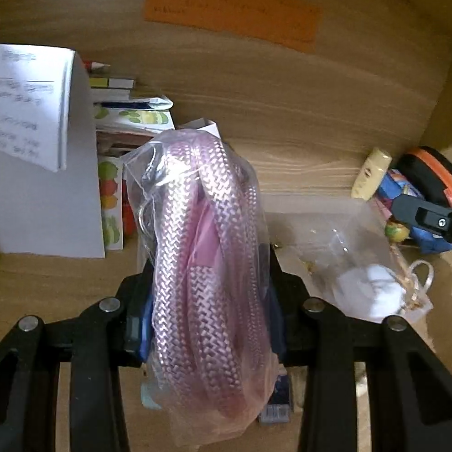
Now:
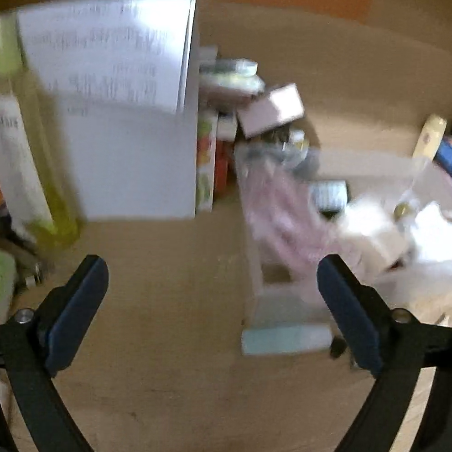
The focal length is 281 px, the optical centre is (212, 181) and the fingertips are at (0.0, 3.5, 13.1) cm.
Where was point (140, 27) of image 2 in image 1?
[21, 79]
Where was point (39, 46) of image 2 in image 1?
out of view
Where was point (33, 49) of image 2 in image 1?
out of view
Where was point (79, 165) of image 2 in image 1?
out of view
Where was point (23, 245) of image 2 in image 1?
out of view
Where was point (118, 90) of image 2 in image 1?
[6, 143]
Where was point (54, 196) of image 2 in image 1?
out of view
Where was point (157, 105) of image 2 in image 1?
[40, 162]
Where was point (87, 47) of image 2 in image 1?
out of view
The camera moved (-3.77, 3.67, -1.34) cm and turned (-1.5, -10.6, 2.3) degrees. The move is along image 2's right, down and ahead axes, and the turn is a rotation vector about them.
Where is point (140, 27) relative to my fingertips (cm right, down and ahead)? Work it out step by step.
In image 1: (21, 79)
Lens distortion: too large to triangulate
Depth: about 14.3 cm
Right of the camera: about -4.2 cm
Down from the camera: about -9.0 cm
Offset = (right, down, depth) - fingertips = (-4.2, -9.0, 14.3) - (0.0, 3.5, 13.1) = (-4.2, -12.5, 1.2) cm
Between the fingers? no
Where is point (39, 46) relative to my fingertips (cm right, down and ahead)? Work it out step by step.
In image 1: out of view, so can't triangulate
Depth: about 15.4 cm
Right of the camera: about -12.2 cm
Down from the camera: about -9.5 cm
Offset = (right, down, depth) - fingertips = (-12.2, -9.5, 15.4) - (0.0, 3.5, 13.1) = (-12.2, -13.0, 2.3) cm
Between the fingers? no
